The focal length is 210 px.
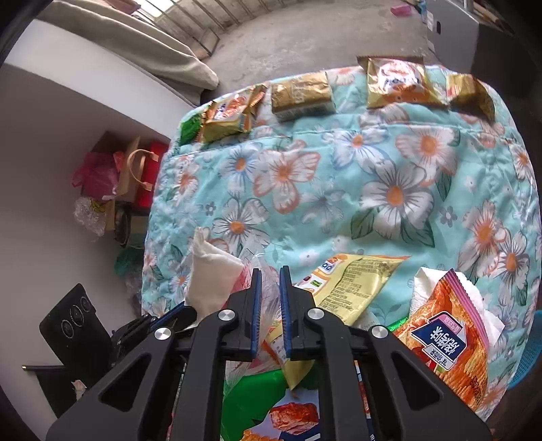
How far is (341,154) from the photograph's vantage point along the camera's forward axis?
18.8 cm

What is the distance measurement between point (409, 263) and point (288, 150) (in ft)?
0.548

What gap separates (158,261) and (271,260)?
199mm

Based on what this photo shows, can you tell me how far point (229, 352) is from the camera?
0.062 meters

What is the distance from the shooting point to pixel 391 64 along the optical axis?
169mm

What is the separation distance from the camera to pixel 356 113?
0.190 metres

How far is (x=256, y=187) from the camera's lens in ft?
0.747

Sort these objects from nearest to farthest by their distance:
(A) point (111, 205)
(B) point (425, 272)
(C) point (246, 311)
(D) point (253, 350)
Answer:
(D) point (253, 350) → (C) point (246, 311) → (B) point (425, 272) → (A) point (111, 205)

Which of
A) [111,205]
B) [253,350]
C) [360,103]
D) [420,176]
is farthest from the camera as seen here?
[111,205]

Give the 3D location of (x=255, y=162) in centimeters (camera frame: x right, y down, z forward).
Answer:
(-1.5, -7.1, 23.3)

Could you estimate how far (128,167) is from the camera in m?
0.709

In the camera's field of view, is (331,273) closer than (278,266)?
Yes

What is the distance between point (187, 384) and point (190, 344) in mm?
24

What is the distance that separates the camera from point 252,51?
105.3cm

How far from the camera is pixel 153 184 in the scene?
0.893 m

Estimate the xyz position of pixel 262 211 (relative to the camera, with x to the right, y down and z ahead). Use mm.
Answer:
(-6, -14, 223)

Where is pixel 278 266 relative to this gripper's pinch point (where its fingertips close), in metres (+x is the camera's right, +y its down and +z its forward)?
(0.009, 0.007, 0.078)

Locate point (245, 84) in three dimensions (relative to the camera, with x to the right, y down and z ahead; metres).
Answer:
(-0.133, -0.798, 1.003)

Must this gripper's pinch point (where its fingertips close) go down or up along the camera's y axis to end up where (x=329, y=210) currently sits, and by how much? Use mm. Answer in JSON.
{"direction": "up", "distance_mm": 49}

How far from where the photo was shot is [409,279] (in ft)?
0.480

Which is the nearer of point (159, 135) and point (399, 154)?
point (399, 154)

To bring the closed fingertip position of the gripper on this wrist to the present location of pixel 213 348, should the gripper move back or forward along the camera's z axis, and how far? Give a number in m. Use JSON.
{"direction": "back", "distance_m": 0.073}

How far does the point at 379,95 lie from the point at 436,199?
0.425 feet

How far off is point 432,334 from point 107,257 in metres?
1.515

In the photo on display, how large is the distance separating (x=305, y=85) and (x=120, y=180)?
3.078 ft

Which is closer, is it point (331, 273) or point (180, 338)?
point (180, 338)

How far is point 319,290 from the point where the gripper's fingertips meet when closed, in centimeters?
4.0
